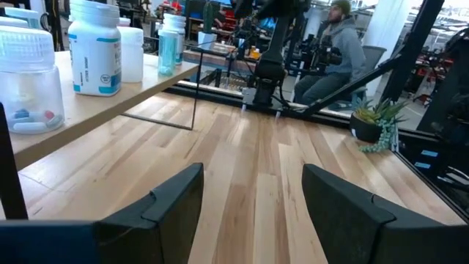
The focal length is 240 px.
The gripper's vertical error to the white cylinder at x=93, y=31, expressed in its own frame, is 0.069 metres up.
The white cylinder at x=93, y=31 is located 0.195 metres from the end effector's fingertips.
